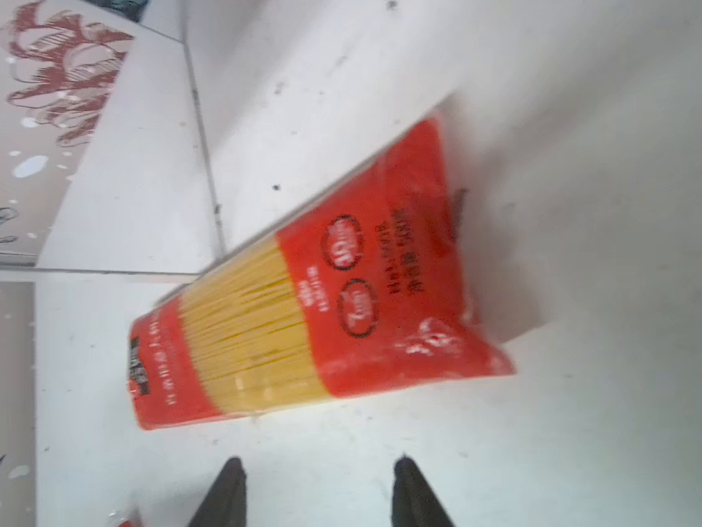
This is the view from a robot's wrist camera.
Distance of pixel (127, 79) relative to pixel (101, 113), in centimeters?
Around 9.3 centimeters.
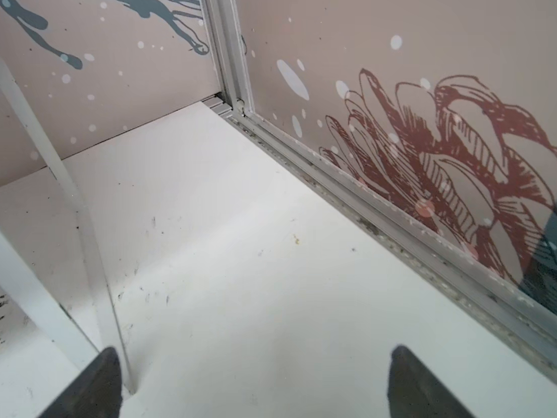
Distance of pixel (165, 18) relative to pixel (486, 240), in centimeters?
Around 44.1 centimeters.
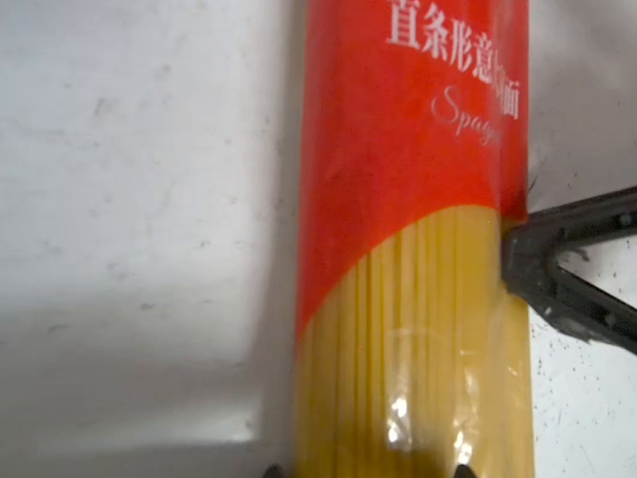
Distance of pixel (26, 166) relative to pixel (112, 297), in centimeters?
Around 2.5 centimeters.
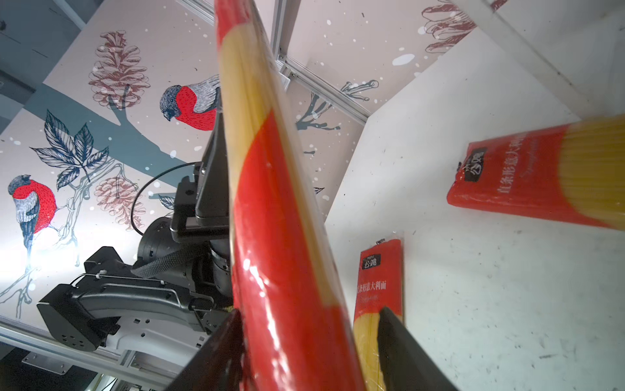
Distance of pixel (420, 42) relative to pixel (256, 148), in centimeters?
Around 65.6 centimeters.
